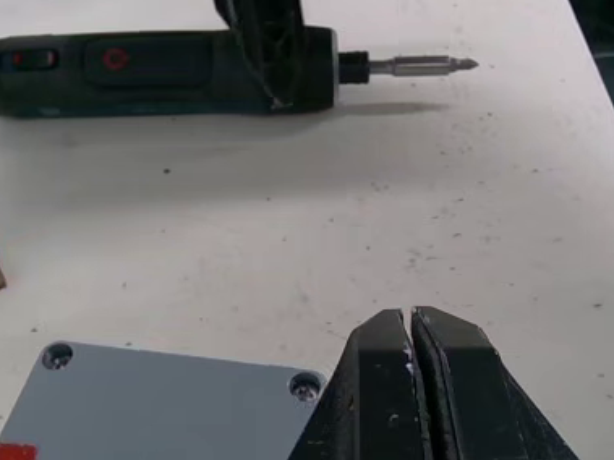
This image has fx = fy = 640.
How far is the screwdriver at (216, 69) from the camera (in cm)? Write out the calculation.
Physical span: about 3.5 cm
Opposite edges: (216, 32), (218, 113)
Apparent span = sqrt((218 - 216)^2 + (113 - 32)^2) = 81 px
Distance from the camera = focal length * physical span / apparent span = 640 * 3.5 / 81 = 27.7 cm
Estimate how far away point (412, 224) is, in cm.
26.1
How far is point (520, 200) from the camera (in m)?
0.270
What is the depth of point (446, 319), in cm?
8.6
